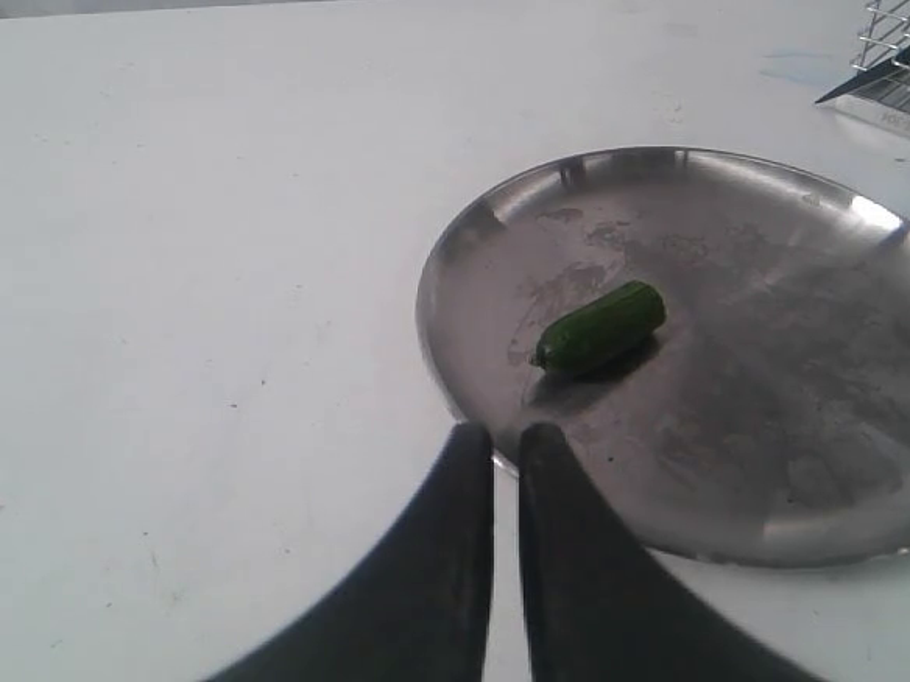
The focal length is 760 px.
Input: Is the silver plate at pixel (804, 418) within a radius of 16 inches around the gripper fingertips? (yes/no)
Output: Yes
Input: Is the cucumber within a radius of 16 inches around the gripper fingertips? (yes/no)
Output: Yes
